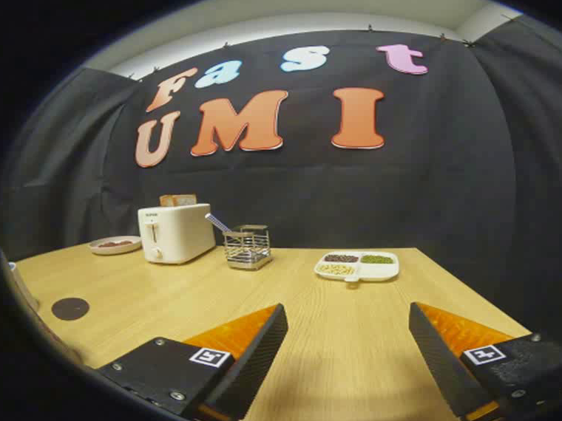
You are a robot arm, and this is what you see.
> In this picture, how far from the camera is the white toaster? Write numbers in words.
Fifty-two centimetres
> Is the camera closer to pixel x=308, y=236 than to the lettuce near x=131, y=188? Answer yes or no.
Not visible
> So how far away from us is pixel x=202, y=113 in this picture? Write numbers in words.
Eighty-seven centimetres
